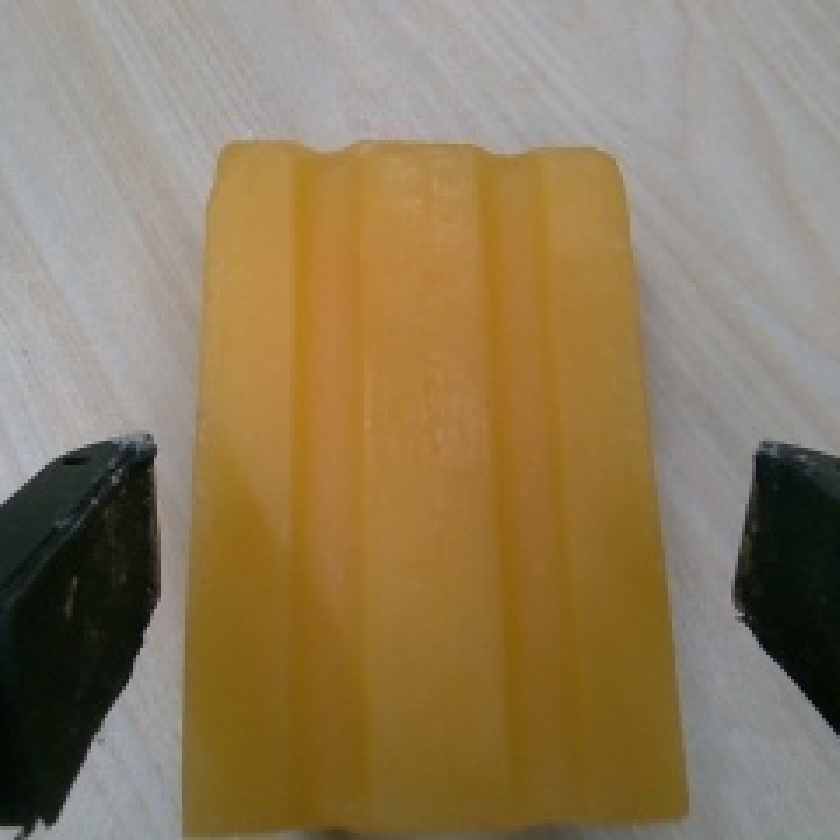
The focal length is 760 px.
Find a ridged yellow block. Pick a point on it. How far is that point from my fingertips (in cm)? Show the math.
Where the fingertips would meet: pixel (433, 463), depth ≈ 11.2 cm
Ridged yellow block: pixel (428, 691), depth ≈ 11.0 cm
Ahead = object depth - fingertip depth = 11.0 - 11.2 = -0.2 cm
Right of the fingertips ≈ -0.1 cm
Down from the fingertips ≈ 3.3 cm
Total distance = √(ahead² + right² + down²) = √((-0.2)² + (-0.1)² + 3.3²) = 3.3 cm
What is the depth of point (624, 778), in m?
0.109
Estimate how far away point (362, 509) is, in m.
0.115
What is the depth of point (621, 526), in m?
0.116
